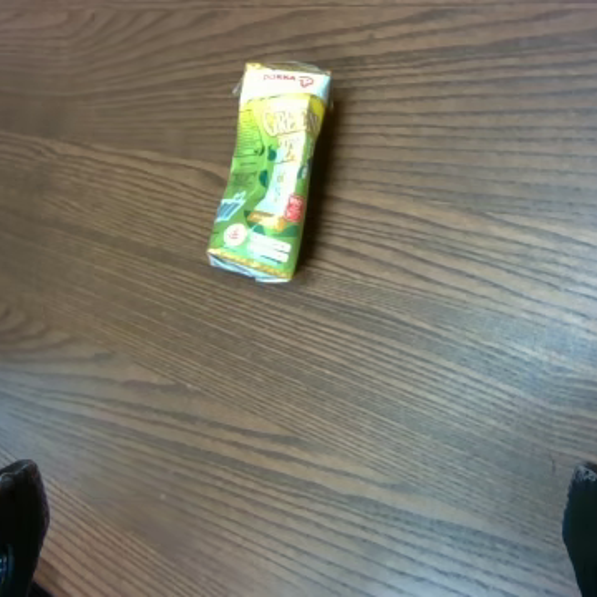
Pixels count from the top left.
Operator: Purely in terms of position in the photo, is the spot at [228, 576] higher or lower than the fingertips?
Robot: lower
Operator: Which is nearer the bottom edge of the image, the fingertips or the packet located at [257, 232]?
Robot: the fingertips
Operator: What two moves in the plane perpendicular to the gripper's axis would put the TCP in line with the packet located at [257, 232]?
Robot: left by 1.1 in; down by 1.1 in
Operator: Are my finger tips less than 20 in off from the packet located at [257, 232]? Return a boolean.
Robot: true
